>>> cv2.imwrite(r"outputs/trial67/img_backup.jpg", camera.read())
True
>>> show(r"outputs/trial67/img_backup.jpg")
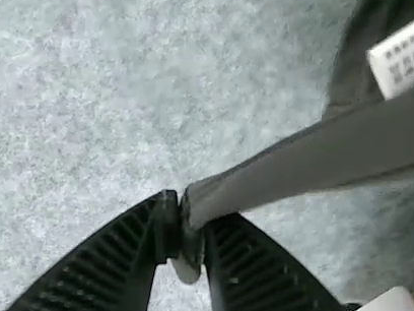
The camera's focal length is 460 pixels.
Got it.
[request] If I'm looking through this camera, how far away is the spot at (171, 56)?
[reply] 21.5 cm.
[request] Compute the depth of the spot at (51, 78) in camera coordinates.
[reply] 22.9 cm.
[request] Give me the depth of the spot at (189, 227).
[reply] 12.1 cm.
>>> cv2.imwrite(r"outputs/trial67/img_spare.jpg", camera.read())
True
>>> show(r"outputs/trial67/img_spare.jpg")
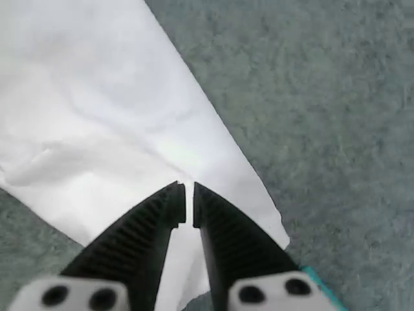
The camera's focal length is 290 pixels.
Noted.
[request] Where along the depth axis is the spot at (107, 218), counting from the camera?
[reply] 19.8 cm.
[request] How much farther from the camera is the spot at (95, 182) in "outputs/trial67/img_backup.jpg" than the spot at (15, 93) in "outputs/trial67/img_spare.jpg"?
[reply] 6.9 cm.
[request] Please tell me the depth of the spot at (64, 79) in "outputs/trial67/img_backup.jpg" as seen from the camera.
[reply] 22.8 cm.
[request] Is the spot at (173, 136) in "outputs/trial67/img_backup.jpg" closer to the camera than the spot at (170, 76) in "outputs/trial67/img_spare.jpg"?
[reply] No.
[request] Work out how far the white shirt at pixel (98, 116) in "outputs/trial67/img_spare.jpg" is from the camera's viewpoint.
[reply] 18.3 cm.
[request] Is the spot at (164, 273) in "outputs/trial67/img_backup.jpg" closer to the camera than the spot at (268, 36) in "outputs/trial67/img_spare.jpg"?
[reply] No.
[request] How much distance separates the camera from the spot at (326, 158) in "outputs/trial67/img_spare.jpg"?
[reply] 22.7 cm.
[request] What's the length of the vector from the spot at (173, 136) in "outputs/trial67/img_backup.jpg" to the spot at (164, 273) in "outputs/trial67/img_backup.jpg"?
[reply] 7.2 cm.
